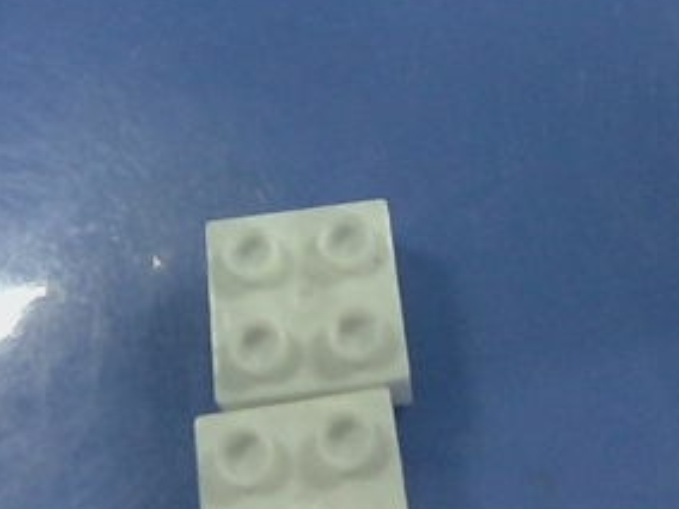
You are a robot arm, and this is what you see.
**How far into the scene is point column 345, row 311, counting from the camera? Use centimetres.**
18.6

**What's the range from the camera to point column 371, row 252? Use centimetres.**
18.9

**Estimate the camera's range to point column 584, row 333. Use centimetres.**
20.2

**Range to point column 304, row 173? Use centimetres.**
21.7

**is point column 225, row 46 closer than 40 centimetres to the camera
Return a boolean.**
true

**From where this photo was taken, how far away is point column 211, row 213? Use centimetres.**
21.6

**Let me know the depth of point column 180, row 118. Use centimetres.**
22.4

